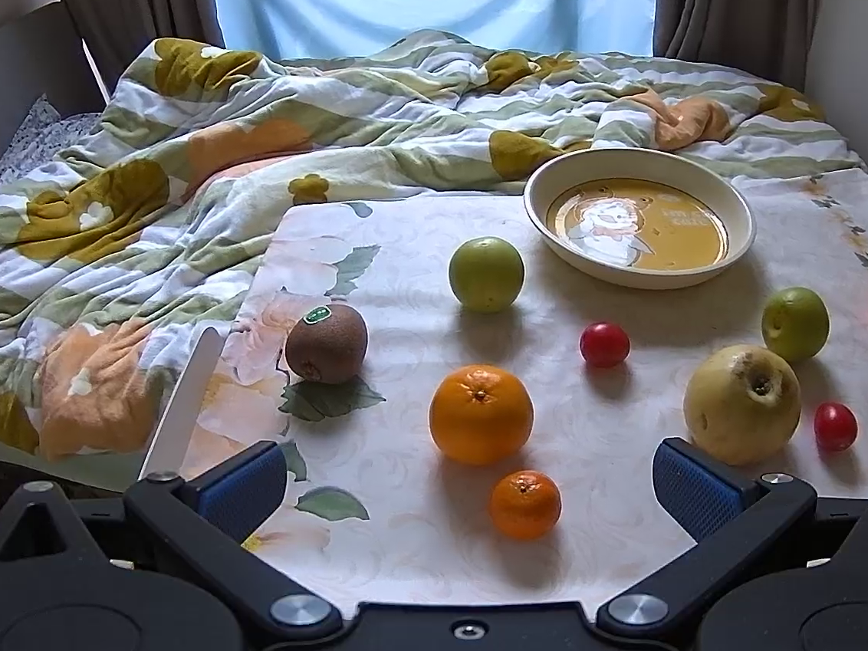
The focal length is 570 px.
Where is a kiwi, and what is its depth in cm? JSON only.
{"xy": [325, 346], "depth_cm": 35.2}
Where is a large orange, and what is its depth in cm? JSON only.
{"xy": [478, 408], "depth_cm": 30.0}
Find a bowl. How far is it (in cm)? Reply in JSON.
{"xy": [615, 210], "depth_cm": 49.8}
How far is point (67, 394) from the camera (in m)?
0.62
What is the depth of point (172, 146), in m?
0.92
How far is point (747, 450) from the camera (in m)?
0.28
